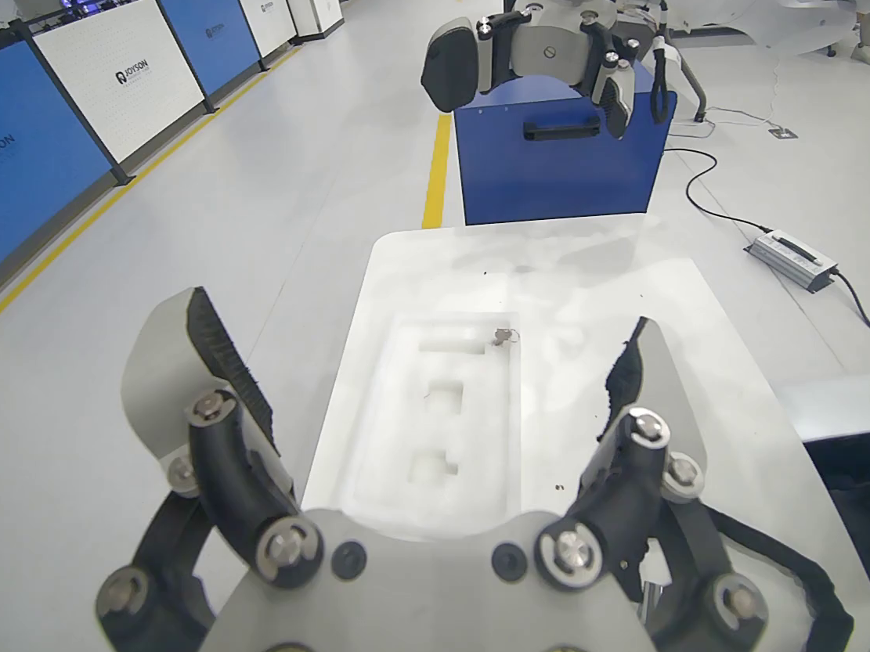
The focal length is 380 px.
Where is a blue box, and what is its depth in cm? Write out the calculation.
Pixel: (512, 178)
Opposite edges: (459, 156), (666, 135)
Size in pixels = √((666 − 459)² + (156 − 135)²) = 208 px
Real size ≈ 40.0 cm
Depth = focal length × real size ÷ size in pixels = 380 × 40.0 ÷ 208 = 73.1 cm
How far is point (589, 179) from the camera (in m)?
0.773
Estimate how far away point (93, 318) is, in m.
1.711
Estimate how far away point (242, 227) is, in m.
2.107
